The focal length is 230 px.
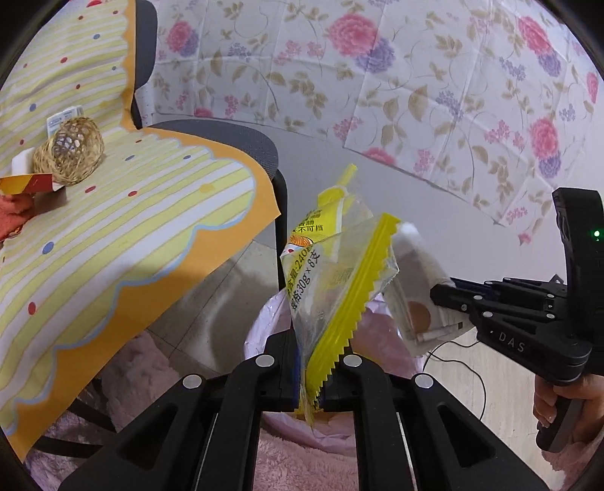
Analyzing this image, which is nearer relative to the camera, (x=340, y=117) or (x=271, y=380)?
(x=271, y=380)

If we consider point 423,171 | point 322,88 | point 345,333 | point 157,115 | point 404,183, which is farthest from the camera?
point 157,115

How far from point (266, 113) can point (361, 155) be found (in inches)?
10.00

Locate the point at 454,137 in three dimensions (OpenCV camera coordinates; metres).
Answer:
(0.327, -0.260, 0.379)

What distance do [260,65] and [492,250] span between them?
30.73 inches

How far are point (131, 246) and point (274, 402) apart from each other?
14.4cm

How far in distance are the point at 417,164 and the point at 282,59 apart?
39.4 cm

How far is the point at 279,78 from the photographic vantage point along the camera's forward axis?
16.50 inches

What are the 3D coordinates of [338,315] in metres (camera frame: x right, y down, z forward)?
(0.010, 0.017, 0.068)

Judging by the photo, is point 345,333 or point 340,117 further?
point 340,117

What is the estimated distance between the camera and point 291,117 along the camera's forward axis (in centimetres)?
48.1

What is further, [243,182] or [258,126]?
[258,126]

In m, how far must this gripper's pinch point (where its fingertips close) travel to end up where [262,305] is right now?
0.546

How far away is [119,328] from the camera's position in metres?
0.118

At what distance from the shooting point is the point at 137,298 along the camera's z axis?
0.131 m

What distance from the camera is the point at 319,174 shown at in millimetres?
562

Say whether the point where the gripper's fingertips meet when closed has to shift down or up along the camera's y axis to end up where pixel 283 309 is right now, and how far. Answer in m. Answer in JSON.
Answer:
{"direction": "down", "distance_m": 0.047}

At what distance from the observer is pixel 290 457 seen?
0.523 feet

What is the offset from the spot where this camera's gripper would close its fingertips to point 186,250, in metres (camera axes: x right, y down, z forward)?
(-0.089, -0.040, 0.031)

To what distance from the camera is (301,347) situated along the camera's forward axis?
8.3 cm

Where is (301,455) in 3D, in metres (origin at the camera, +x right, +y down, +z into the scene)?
(-0.002, 0.198, 0.170)

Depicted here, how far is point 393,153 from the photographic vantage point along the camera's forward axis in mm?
460

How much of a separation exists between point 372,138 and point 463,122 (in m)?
0.217

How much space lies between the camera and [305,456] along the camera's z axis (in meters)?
0.170

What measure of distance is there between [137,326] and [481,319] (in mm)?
229

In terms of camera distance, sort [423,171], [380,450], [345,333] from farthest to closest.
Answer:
[423,171], [345,333], [380,450]

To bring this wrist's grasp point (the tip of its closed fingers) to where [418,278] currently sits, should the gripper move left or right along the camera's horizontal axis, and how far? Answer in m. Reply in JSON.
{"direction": "right", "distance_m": 0.101}
